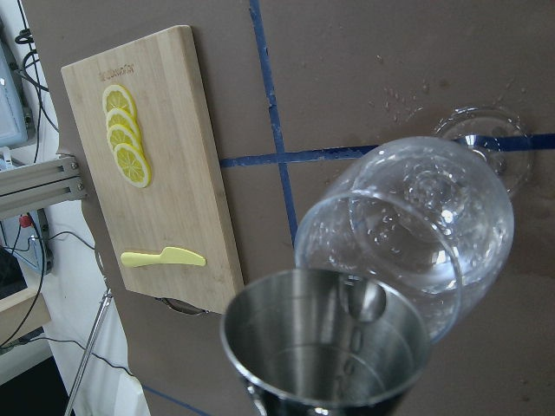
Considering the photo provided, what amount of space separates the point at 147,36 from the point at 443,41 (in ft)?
0.968

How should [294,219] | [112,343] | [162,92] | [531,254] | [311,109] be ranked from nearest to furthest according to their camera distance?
[531,254]
[311,109]
[294,219]
[162,92]
[112,343]

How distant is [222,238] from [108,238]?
0.265 meters

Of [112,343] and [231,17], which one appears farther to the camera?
[112,343]

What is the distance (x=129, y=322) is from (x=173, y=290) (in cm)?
19.6

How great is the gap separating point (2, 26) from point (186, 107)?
66.0 cm

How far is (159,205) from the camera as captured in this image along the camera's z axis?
0.502 meters

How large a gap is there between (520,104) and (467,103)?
0.033 metres

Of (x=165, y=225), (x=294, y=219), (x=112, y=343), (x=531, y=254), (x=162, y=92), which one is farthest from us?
(x=112, y=343)

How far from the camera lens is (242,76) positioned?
1.272 feet

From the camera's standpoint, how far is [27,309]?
1131mm

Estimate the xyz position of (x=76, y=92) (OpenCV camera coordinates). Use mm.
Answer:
(-264, -155, 528)

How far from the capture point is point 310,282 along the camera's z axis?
190mm

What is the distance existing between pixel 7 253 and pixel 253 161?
1.229 m

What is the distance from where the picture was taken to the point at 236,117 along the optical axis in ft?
1.339

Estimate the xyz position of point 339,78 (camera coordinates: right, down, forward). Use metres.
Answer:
(0.051, -0.109, 0.333)

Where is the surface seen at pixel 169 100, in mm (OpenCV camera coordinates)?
(-116, -118, 433)

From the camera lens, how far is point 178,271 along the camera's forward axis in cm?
52.4

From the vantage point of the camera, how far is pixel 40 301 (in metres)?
1.155

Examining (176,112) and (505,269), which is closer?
(505,269)

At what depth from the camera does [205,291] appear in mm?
503

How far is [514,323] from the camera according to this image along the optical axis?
31.4 cm

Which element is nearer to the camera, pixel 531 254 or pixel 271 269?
pixel 531 254
